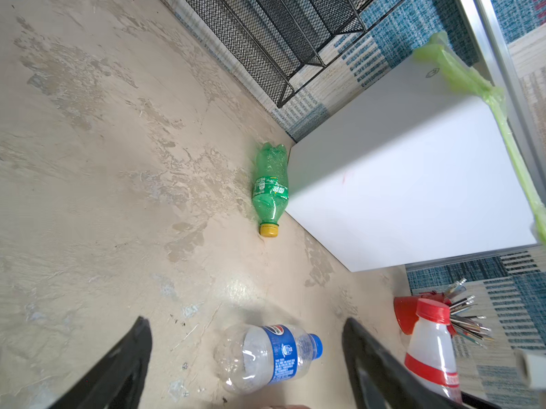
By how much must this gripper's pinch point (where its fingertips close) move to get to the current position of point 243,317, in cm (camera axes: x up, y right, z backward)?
(-9.7, -3.1, -22.3)

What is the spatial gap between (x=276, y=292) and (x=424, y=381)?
0.194 metres

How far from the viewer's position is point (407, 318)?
662mm

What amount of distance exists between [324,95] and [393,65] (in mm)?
143

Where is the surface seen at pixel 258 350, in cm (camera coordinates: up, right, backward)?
(-15.0, -1.8, -25.5)

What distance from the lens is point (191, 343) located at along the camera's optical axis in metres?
0.255

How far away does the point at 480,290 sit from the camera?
778mm

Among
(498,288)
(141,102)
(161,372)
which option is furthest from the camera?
(498,288)

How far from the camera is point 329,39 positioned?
17.65 inches

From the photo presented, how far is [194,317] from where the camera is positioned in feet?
0.874

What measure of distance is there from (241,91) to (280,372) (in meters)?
0.499

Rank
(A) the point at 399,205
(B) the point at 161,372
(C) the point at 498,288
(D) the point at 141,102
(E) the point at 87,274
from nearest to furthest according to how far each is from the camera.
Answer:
1. (E) the point at 87,274
2. (B) the point at 161,372
3. (D) the point at 141,102
4. (A) the point at 399,205
5. (C) the point at 498,288

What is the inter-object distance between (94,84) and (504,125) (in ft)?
1.617

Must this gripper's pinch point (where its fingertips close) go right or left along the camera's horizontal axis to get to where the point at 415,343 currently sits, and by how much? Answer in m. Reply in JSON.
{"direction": "right", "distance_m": 0.163}

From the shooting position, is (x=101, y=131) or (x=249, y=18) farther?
(x=249, y=18)

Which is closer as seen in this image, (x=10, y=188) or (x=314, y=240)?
(x=10, y=188)

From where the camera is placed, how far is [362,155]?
359mm

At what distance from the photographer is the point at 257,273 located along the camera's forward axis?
363 millimetres

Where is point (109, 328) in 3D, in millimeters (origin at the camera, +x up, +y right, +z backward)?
(-110, -155, -203)

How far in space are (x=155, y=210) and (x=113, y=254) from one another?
0.221ft

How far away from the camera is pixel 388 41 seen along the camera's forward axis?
0.474 meters

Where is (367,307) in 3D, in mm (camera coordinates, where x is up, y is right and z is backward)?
(-229, 220, -581)

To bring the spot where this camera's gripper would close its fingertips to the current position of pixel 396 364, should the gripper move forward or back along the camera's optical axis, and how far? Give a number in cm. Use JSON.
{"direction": "back", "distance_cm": 2.1}

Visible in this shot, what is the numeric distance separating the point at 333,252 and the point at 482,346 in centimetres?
46.7

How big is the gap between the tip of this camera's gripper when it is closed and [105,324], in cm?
19.0

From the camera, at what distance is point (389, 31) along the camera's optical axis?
0.463m

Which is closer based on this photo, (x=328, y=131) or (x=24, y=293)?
(x=24, y=293)
